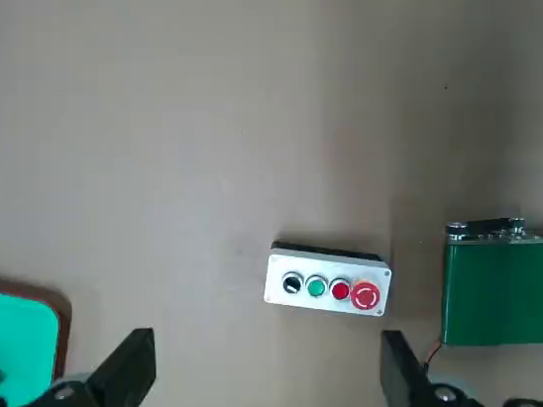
**If I'm looking through this camera, how far away is the spot at pixel (388, 258)?**
about 584 mm

**How distant is the spot at pixel (388, 258) from the spot at pixel (454, 190)?**
about 142 mm

**The spot at pixel (254, 243) — depth?**
about 590 mm

**Determine whether the spot at pixel (195, 303) is positioned at a distance of less than 800 mm from the camera. Return a boolean.**
true

**How far away does the spot at pixel (454, 190) sit from the point where this was shot?**
about 562 mm

**Between the spot at pixel (195, 303) and the spot at pixel (415, 92), how far is it?**
about 460 mm

**Distance from the spot at pixel (267, 250) to the spot at pixel (541, 193)?**
about 425 mm

